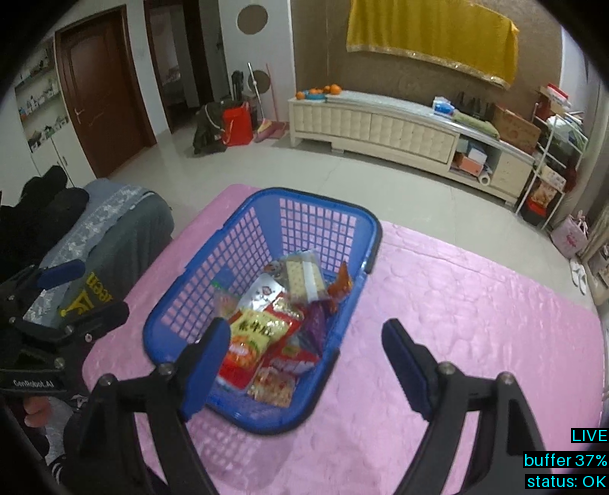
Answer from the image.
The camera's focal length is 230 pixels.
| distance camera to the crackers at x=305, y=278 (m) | 0.3 |
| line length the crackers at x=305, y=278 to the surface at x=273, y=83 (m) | 1.9 |
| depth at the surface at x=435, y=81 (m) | 1.0 |
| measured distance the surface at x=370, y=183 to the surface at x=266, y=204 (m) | 1.1 |
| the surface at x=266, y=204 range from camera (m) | 0.3 |
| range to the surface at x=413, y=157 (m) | 1.3 |
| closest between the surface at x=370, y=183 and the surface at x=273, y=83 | surface at x=370, y=183 |
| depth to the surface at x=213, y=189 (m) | 1.3 |
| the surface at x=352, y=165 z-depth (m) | 1.4 |
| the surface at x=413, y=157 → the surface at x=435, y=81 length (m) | 0.6 |
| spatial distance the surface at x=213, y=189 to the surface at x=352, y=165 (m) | 0.9 |
